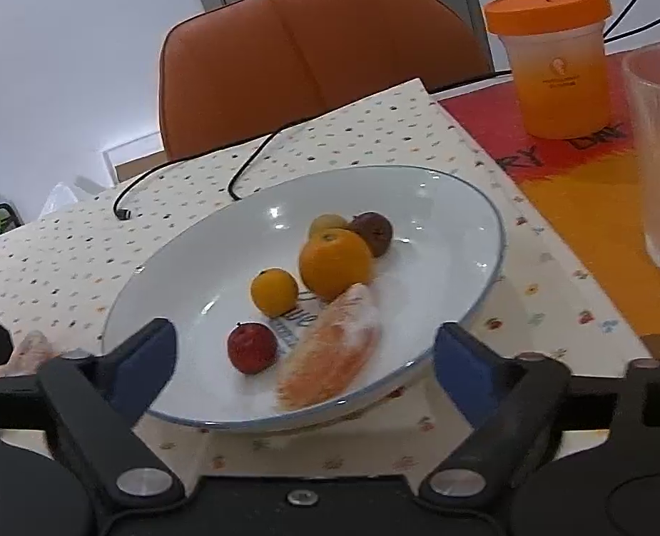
[request] I'd like to know which is nearer the camera: the point at (x=389, y=196) or the point at (x=128, y=372). Use a full sentence.
[reply] Comparing the point at (x=389, y=196) and the point at (x=128, y=372), the smaller distance from the camera belongs to the point at (x=128, y=372).
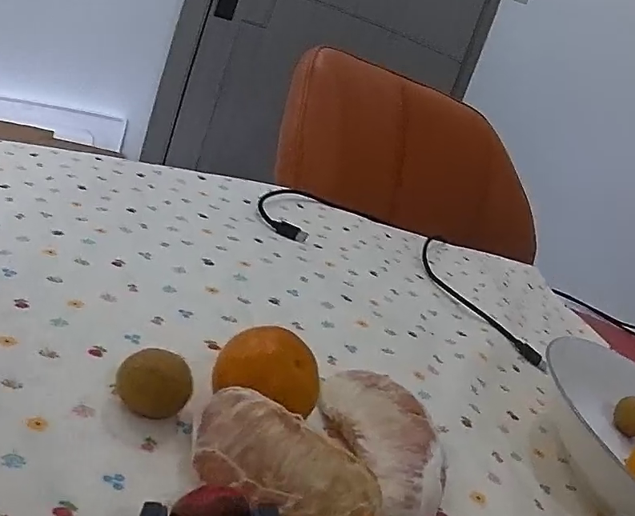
[request] I'd like to know which is nearer the camera: the point at (x=521, y=122) or the point at (x=322, y=390). Use a full sentence.
[reply] Comparing the point at (x=521, y=122) and the point at (x=322, y=390), the smaller distance from the camera belongs to the point at (x=322, y=390).
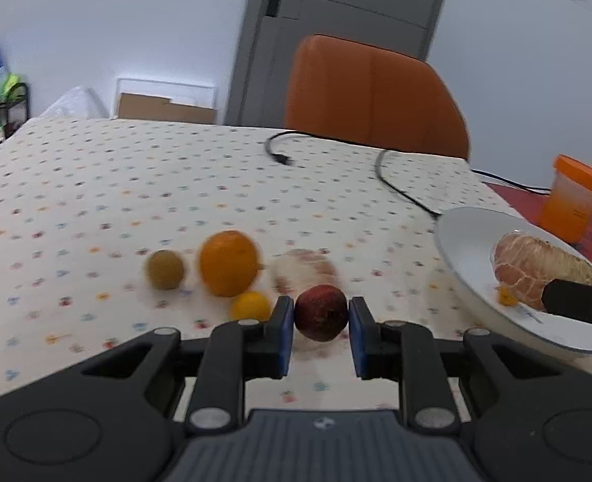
[request] I'd like to know which is nearer the camera: the point at (x=205, y=167) or the point at (x=88, y=373). Use a full sentence.
[reply] Comparing the point at (x=205, y=167) and the point at (x=88, y=373), the smaller distance from the camera belongs to the point at (x=88, y=373).
